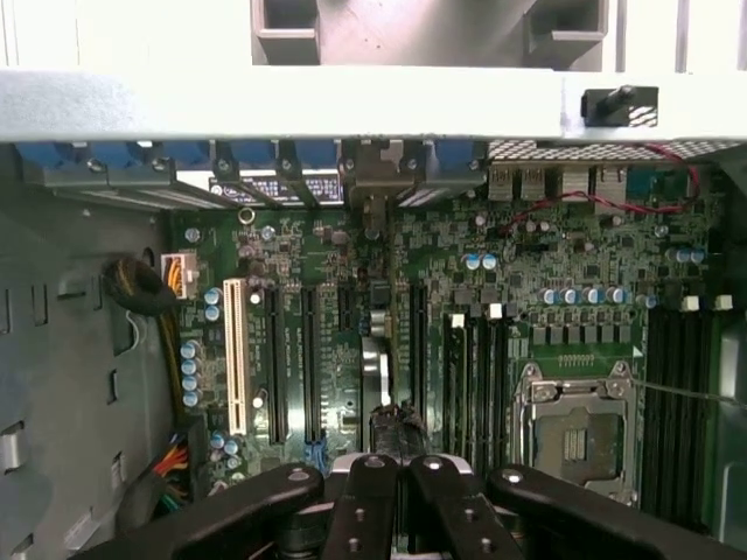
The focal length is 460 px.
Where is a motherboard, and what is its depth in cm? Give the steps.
Position in the image: (509, 306)
Opposite edges: (179, 320), (650, 338)
Size in pixels = √((650 - 179)² + (338 - 320)²) = 471 px
Real size ≈ 27.7 cm
Distance = focal length · real size / size in pixels = 460 · 27.7 / 471 = 27.1 cm
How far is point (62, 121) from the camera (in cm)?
10.5
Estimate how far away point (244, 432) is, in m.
0.251
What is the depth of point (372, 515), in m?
0.084
